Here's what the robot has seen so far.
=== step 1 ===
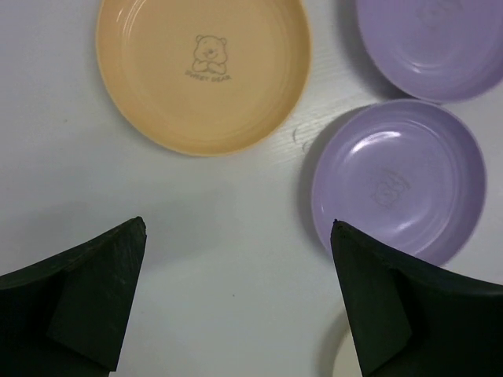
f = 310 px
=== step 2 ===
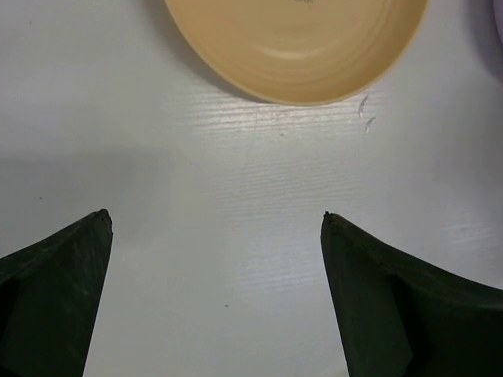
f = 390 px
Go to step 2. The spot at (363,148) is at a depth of 12.5 inches.
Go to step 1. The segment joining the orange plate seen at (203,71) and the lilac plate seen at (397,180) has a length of 9.6 inches.
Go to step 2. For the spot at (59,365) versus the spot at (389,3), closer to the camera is the spot at (59,365).
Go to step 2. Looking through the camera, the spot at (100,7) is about 9.2 inches away.
